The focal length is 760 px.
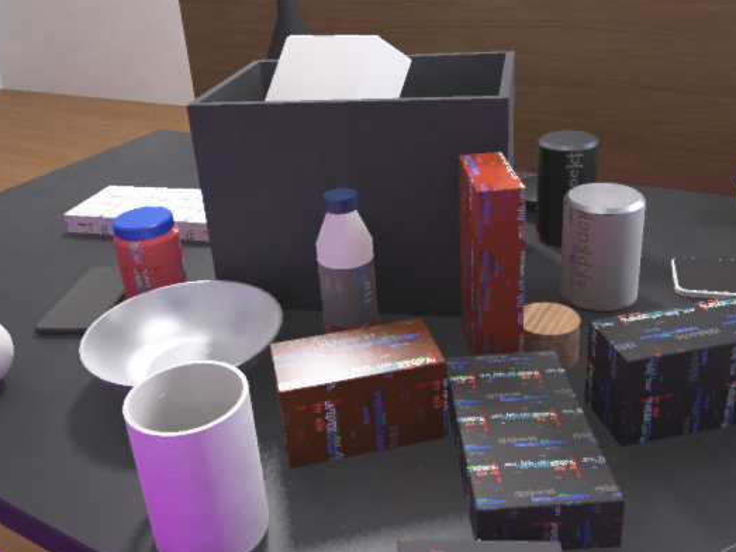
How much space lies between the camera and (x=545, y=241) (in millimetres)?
886

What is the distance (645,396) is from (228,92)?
0.500m

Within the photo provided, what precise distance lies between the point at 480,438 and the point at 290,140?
33.0cm

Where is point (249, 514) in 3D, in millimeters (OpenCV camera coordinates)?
(-77, 155, 500)

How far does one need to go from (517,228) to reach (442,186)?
0.394 ft

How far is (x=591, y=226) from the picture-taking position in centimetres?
70.6

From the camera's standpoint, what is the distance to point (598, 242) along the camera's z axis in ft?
2.329

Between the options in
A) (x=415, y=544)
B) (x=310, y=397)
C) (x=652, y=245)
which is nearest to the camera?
(x=415, y=544)

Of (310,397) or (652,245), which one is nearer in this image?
(310,397)

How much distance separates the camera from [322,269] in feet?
2.230

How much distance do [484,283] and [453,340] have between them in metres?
0.118

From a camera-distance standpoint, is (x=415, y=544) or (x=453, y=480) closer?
(x=415, y=544)

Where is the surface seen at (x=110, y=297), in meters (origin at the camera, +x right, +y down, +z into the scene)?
(-0.283, 0.024, 0.827)

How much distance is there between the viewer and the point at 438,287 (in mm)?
747

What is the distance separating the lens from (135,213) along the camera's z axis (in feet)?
2.644

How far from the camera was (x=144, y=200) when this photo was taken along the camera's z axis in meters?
1.037

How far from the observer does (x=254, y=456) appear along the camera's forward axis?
49.6 centimetres

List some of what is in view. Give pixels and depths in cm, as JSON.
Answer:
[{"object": "jar", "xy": [148, 249], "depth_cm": 77.8}, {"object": "mug", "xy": [199, 465], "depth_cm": 46.1}]
